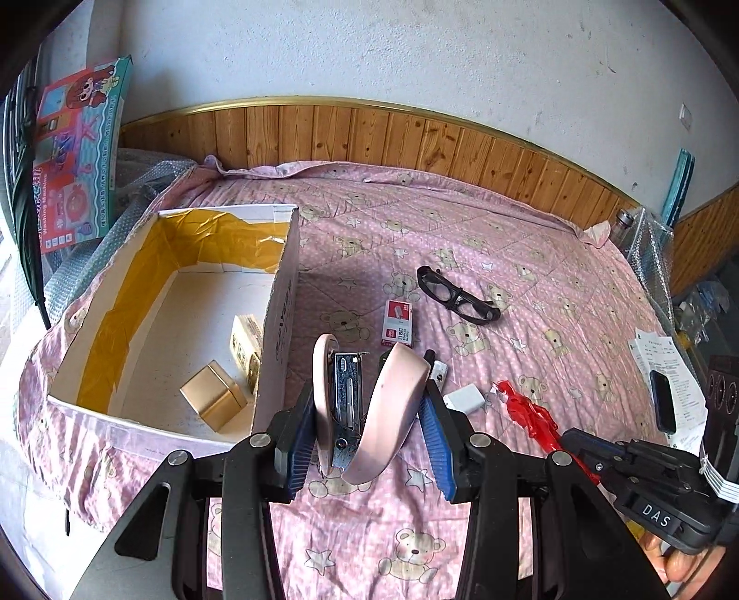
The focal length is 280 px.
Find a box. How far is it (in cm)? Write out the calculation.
Position in the image: (398, 313)
Edge pixels: (383, 322), (411, 323)
Size in pixels = √((411 - 383)² + (323 - 322)²) = 28 px
Real size ≈ 3.8 cm
Depth = focal length · real size / size in pixels = 280 · 3.8 / 28 = 38.0 cm
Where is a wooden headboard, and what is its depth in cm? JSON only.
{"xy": [252, 132], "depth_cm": 58.4}
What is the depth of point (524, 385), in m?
0.34
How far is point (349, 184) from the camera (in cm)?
65.9
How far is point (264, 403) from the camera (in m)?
0.19
